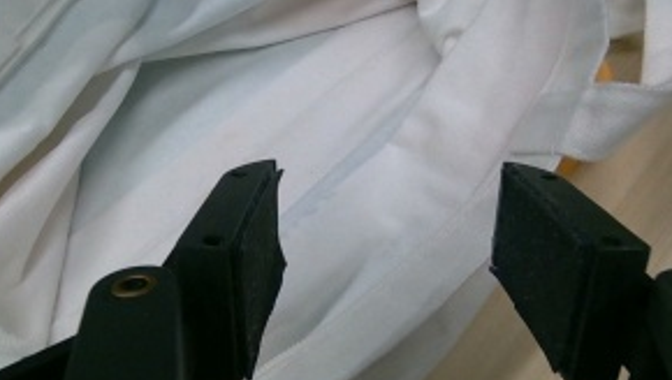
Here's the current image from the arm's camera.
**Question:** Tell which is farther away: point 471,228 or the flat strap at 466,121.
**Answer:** flat strap at 466,121

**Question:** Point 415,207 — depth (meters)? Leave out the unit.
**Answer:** 0.184

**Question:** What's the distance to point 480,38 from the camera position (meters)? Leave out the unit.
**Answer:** 0.202

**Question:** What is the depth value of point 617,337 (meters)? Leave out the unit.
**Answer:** 0.078

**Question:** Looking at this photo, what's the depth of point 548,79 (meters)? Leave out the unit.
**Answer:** 0.179

